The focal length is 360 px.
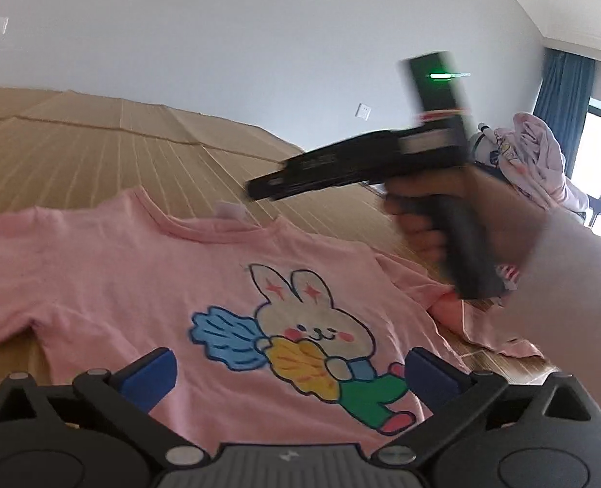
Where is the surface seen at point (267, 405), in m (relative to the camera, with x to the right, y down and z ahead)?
(-0.018, 0.088, 0.184)

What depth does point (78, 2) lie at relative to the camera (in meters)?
1.118

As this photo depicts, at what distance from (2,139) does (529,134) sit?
2.767ft

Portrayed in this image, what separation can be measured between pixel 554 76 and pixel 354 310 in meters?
3.441

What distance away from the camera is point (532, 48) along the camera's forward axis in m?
2.347

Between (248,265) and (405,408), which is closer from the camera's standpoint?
(405,408)

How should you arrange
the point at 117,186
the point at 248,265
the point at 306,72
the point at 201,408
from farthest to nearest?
the point at 306,72 > the point at 117,186 > the point at 248,265 > the point at 201,408

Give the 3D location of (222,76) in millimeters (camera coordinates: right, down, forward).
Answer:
(-366, -808, 1587)

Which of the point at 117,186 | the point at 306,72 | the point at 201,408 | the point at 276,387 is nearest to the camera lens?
the point at 201,408

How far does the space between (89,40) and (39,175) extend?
1.349m

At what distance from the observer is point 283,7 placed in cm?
153.0

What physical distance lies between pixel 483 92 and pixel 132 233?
2.787 m

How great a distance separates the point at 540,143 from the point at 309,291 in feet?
1.366

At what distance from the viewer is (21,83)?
3.807ft

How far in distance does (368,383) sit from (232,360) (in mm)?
96

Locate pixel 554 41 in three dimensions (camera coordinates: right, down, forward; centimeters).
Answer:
(231.4, -187.8, 231.4)

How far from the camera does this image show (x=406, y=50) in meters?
1.920

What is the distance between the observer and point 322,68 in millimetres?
1773

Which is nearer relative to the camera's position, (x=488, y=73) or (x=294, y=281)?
(x=294, y=281)

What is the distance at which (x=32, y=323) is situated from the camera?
17.2 cm

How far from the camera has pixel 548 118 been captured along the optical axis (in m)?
2.510

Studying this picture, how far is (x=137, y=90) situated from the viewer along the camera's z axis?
4.731 feet

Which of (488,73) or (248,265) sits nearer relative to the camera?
(248,265)
